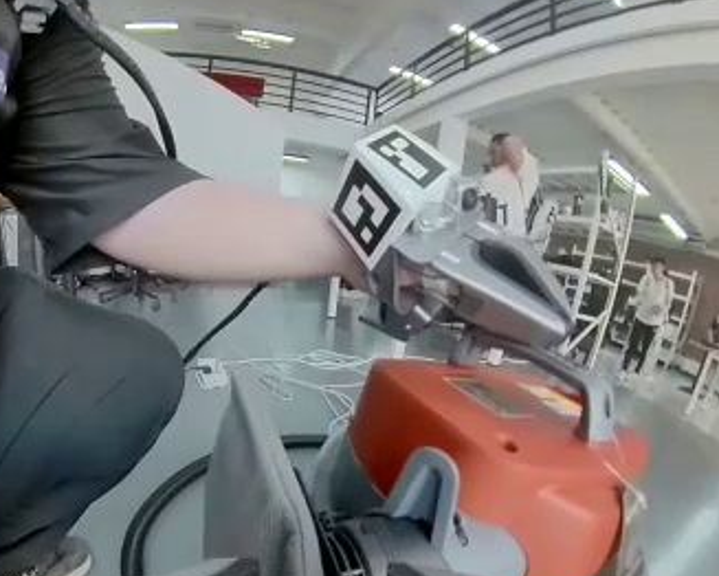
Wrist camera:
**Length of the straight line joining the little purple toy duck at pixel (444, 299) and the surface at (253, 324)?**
No little purple toy duck in view

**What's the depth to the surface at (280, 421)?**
Approx. 83.7 centimetres

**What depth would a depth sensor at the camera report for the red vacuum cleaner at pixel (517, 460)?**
Approx. 12.5 centimetres

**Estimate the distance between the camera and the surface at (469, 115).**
Approx. 364.0 centimetres

